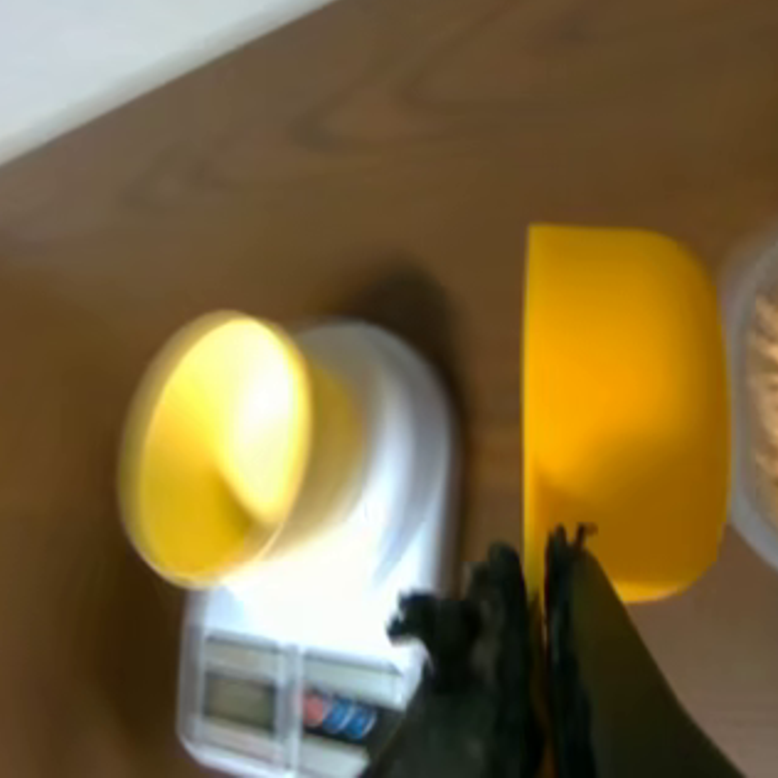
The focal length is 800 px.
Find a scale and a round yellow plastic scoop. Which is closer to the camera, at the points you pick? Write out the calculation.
Scale: at (299, 678), depth ~ 37.5 cm
Round yellow plastic scoop: at (626, 368), depth ~ 11.4 cm
Compare the depths: 11.4 < 37.5
Closer: round yellow plastic scoop
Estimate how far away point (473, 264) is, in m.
0.414
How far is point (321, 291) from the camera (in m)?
0.473
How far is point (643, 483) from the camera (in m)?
0.111
